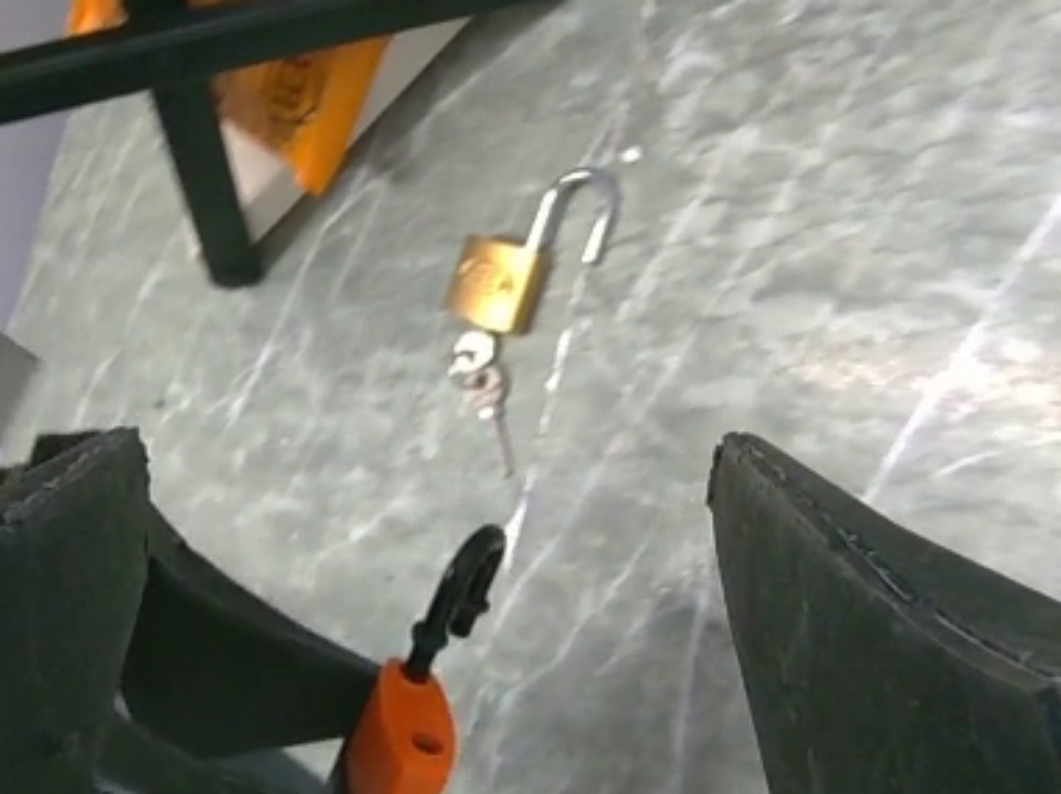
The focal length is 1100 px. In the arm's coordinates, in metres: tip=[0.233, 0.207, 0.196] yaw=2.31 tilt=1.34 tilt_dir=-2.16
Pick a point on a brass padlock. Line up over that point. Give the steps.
Brass padlock: pixel (494, 293)
Going straight down, the gripper lands at: (999, 576)
Offset right in the image ≈ -0.158 m
Offset up in the image ≈ 0.115 m
Image right, in the arm's axes = (cos(yaw), sin(yaw)) = (cos(2.31), sin(2.31)) = (-0.674, 0.739)
Image up, in the arm's axes = (-sin(yaw), cos(yaw)) = (-0.739, -0.674)
Move = offset right × image right + offset up × image up = -0.158 × (-0.674, 0.739) + 0.115 × (-0.739, -0.674) = (0.022, -0.194) m
New position = tip + move = (0.233, 0.207) + (0.022, -0.194) = (0.255, 0.013) m
Distance to move = √(0.022² + (-0.194)²) = 0.195 m
Lined up to begin with (within 0.02 m)? 0.195 ≥ 0.02, so no
